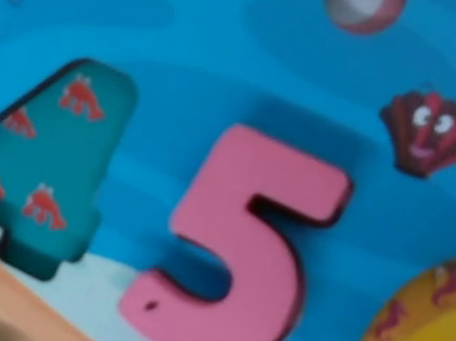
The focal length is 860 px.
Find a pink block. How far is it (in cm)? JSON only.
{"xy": [248, 166], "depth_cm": 15.6}
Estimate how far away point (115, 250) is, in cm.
16.7
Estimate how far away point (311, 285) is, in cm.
15.9
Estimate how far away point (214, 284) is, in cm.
16.3
